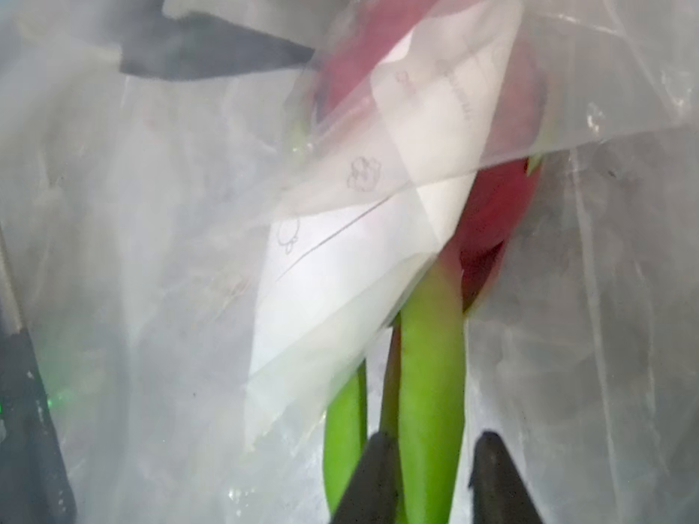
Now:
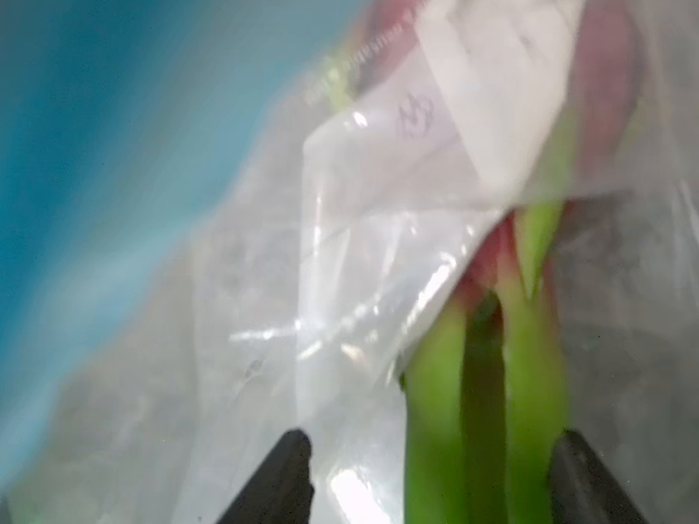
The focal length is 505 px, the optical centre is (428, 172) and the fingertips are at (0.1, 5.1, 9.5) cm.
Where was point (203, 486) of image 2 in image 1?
[197, 371]
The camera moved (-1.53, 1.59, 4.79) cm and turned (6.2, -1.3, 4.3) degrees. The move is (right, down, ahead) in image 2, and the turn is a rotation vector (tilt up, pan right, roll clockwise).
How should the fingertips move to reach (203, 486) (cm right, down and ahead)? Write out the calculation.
In image 1: (197, 371)
Lens distortion: small, but non-square pixels can throw off triangulation
Depth by eye ≈ 18.5 cm
Right of the camera ≈ -8.2 cm
Down from the camera ≈ 10.7 cm
Offset = (right, down, depth) − fingertips = (-8.2, 10.7, 18.5) − (0.1, 5.1, 9.5) = (-8.3, 5.6, 9.0) cm
Would closing now pinch that exact spot? no
